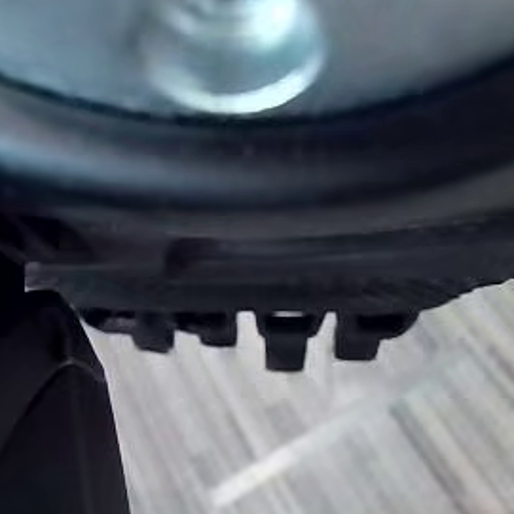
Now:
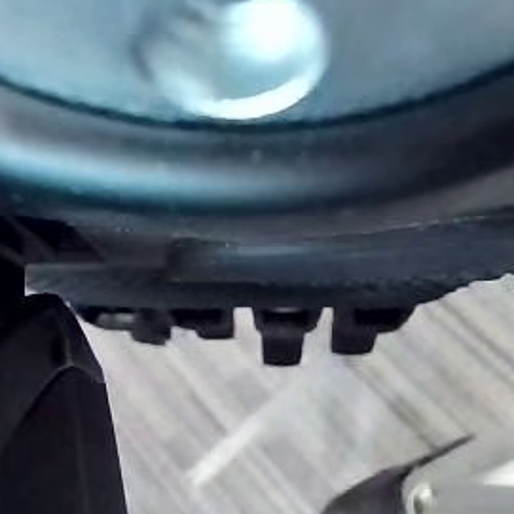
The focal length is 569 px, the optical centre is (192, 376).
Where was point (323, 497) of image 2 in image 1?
out of view
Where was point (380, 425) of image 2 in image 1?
[415, 484]
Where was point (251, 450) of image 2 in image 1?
[278, 481]
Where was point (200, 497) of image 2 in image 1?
out of view
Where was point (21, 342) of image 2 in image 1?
on the gripper
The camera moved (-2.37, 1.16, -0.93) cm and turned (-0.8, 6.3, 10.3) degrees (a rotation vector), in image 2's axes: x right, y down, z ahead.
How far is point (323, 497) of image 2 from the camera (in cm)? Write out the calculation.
Match in image 1: out of view, so can't triangulate
Depth ≈ 57.5 cm
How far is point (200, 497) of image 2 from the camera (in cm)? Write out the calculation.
Match in image 1: out of view, so can't triangulate
Depth ≈ 60.9 cm
